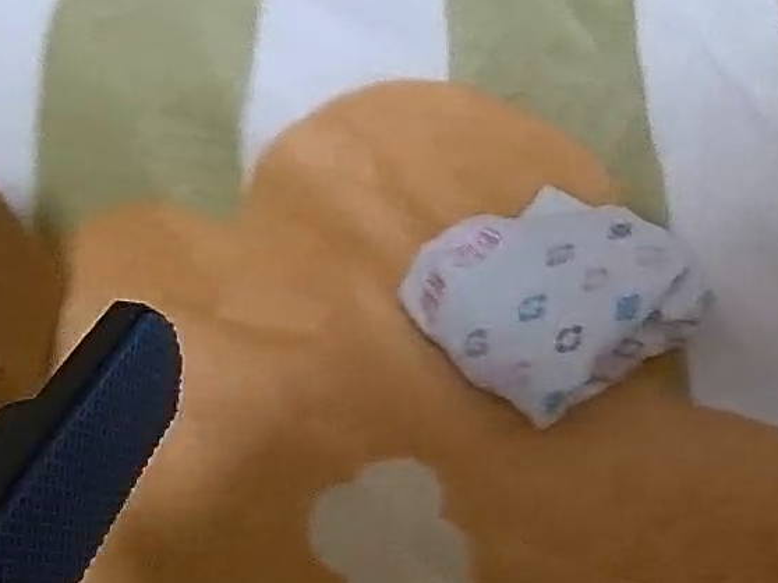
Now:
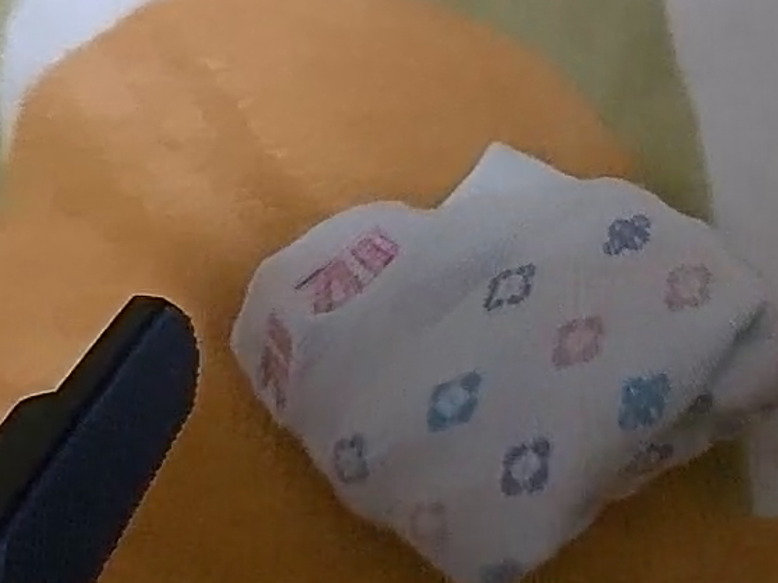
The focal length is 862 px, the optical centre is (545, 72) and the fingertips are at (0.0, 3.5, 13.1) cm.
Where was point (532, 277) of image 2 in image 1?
[571, 249]
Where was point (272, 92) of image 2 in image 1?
[415, 154]
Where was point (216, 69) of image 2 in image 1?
[380, 139]
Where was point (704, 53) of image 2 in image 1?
[671, 134]
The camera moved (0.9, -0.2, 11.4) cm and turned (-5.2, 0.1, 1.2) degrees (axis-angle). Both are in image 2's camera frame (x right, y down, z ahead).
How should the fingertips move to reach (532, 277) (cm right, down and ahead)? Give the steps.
Same point in image 1: (571, 249)
Lens distortion: small
Corrected for the turn = (571, 249) rotated by (5.2, -0.1, -1.2) degrees = (572, 168)
Disparity in y = 168 − 277 = -109 px
Pixels from centre = 168 − 72 = 96 px
Depth = (focal length × move down − pixels from centre × move ahead) / disparity = (862 × (-0.2) − 96 × 11.4) / (-109) = (-172.4 − 1094.4) / (-109) = -1266.8 / (-109) = 11.6 cm
Right of the camera = (x − centre x) × depth / focal length = (532 − 545) × 11.6 / 862 = -0.2 cm
Down from the camera = (y − centre y) × depth / focal length = (277 − 72) × 11.6 / 862 = 2.8 cm
From the fingertips = (right, down, depth) − fingertips = (-0.2, 2.8, 11.6) − (0.0, 3.5, 13.1) = (-0.2, -0.7, -1.5) cm
Between the fingers? maybe
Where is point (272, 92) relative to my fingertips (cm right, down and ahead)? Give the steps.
Same point in image 1: (415, 154)
Lens distortion: small
Corrected for the turn = (415, 154) rotated by (5.2, -0.1, -1.2) degrees = (415, 78)
Disparity in x = 415 − 272 = 143 px
Pixels from centre = 415 − 545 = -130 px
Depth = (focal length × move right − pixels from centre × move ahead) / disparity = (862 × 0.9 − (-130) × 11.4) / 143 = (775.8 − (-1482)) / 143 = 2257.8 / 143 = 15.8 cm
Right of the camera ≈ -5.2 cm
Down from the camera ≈ 0.4 cm
From the fingertips = (right, down, depth) − fingertips = (-5.2, 0.4, 15.8) − (0.0, 3.5, 13.1) = (-5.2, -3.1, 2.7) cm
Between the fingers? no
